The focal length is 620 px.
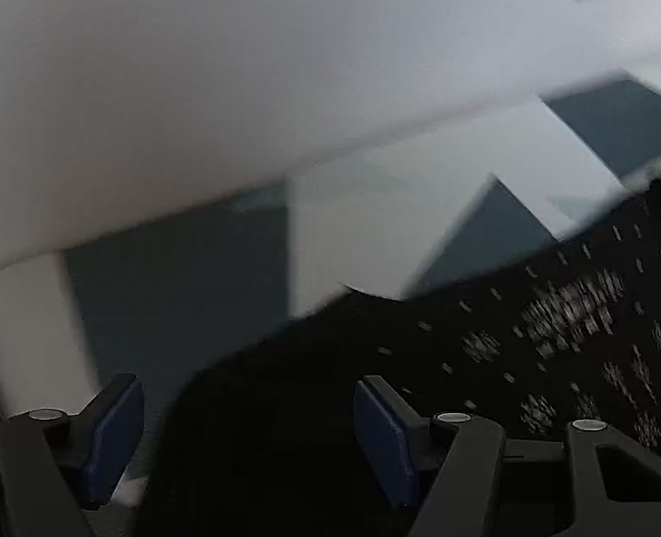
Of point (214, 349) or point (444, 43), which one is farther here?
point (444, 43)

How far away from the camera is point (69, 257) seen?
0.877 feet

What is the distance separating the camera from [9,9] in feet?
0.633

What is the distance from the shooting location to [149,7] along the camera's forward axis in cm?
22.0

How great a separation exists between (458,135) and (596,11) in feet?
0.419

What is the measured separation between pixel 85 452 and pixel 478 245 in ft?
0.695

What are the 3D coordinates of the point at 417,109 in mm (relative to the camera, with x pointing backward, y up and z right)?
(-320, 83, 47)

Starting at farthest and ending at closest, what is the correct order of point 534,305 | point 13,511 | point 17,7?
point 534,305, point 17,7, point 13,511

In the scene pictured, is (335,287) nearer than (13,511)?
No

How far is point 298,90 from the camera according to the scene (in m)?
0.279

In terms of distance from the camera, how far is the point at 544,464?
9.4cm

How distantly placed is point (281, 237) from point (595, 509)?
215mm

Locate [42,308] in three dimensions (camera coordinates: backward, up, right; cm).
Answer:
(-24.8, -1.8, -12.4)

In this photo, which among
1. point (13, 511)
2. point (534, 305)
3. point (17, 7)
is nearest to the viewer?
point (13, 511)

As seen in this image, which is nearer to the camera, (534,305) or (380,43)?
(534,305)

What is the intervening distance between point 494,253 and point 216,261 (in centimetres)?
12.2

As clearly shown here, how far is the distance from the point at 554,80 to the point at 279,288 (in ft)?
0.731

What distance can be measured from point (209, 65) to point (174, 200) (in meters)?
0.070

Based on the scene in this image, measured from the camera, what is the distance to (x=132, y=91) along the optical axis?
0.794 ft

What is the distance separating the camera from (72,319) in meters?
0.245

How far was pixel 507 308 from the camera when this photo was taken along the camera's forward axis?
0.230 meters

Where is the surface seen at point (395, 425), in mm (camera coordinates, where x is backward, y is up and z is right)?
(-115, -30, 13)

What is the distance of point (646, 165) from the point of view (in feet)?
1.010
